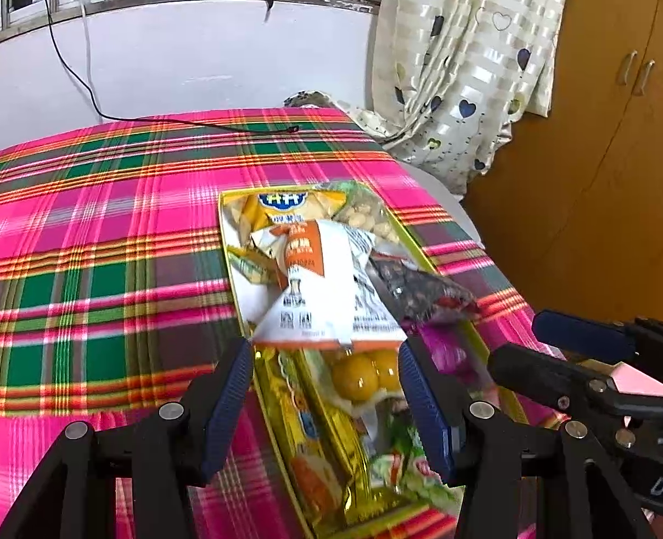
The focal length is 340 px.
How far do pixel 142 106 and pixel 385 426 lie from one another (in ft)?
2.558

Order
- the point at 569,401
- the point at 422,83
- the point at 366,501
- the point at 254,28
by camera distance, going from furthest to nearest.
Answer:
the point at 422,83
the point at 254,28
the point at 366,501
the point at 569,401

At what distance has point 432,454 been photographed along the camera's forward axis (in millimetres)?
77

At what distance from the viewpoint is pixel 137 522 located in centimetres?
4.2

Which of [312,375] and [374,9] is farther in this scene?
[374,9]

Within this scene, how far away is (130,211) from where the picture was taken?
0.301 meters

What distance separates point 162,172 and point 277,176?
143mm

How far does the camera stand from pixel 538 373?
0.336 ft

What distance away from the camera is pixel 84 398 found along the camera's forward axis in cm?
16.9

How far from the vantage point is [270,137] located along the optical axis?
465 millimetres

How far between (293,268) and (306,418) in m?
0.083

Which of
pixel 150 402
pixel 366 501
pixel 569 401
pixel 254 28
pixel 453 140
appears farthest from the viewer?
pixel 453 140

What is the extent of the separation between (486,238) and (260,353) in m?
1.043

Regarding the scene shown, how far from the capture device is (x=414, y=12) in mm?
570

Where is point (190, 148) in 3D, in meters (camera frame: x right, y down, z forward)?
(-0.191, -0.163, 0.408)

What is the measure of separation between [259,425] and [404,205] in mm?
295

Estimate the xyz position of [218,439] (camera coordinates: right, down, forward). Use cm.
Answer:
(-2.9, 4.5, 7.7)

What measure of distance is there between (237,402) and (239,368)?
0.011 metres

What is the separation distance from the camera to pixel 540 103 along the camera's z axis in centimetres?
73.2

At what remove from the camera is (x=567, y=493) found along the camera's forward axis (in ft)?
0.151

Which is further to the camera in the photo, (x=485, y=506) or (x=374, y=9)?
(x=374, y=9)

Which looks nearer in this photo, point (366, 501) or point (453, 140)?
point (366, 501)

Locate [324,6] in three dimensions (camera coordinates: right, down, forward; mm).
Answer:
(-11, -591, 593)
